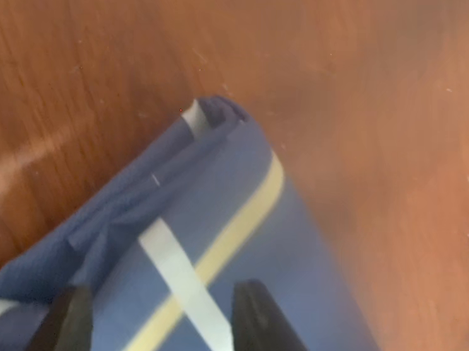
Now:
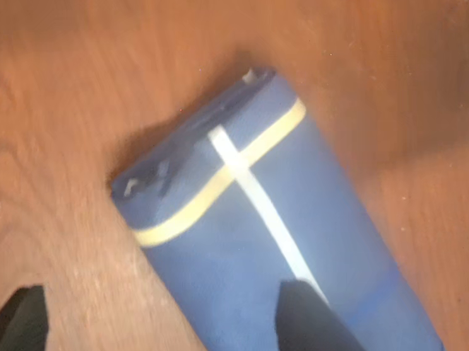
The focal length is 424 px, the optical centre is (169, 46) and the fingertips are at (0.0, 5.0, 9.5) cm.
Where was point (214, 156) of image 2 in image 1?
[154, 280]
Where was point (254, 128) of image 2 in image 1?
[214, 220]
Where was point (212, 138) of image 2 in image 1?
[148, 247]
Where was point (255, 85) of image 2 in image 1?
[211, 139]
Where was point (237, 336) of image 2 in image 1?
out of view
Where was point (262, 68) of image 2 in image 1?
[213, 106]
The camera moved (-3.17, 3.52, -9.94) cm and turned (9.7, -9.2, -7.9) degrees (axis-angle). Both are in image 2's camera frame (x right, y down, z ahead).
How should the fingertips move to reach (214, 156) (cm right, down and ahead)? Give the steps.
Same point in image 1: (154, 280)
Lens distortion: small
Corrected for the turn = (154, 280) rotated by (-9.7, 9.2, 7.9) degrees = (183, 384)
Parallax in y = 384 - 156 = 228 px
Pixels from centre = 384 - 46 = 338 px
Depth = (focal length × move down - pixels from centre × move ahead) / parallax = (424 × 3.52 - 338 × (-9.94)) / 228 = (1492.48 - (-3359.72)) / 228 = 4852.2 / 228 = 21.3 cm
Right of the camera ≈ 2.3 cm
Down from the camera ≈ 5.2 cm
From the fingertips = (right, down, depth) - fingertips = (2.3, 5.2, 21.3) - (0.0, 5.0, 9.5) = (2.3, 0.2, 11.8) cm
If I closed now, would that point be between the fingertips? no
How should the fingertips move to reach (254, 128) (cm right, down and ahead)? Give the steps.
Same point in image 1: (214, 220)
Lens distortion: small
Corrected for the turn = (214, 220) rotated by (-9.7, 9.2, 7.9) degrees = (259, 328)
Parallax in y = 328 - 128 = 200 px
Pixels from centre = 328 - 46 = 282 px
Depth = (focal length × move down - pixels from centre × move ahead) / parallax = (424 × 3.52 - 282 × (-9.94)) / 200 = (1492.48 - (-2803.08)) / 200 = 4295.56 / 200 = 21.5 cm
Right of the camera ≈ 4.3 cm
Down from the camera ≈ 3.9 cm
From the fingertips = (right, down, depth) - fingertips = (4.3, 3.9, 21.5) - (0.0, 5.0, 9.5) = (4.3, -1.1, 12.0) cm
If I closed now, would that point be between the fingertips? no
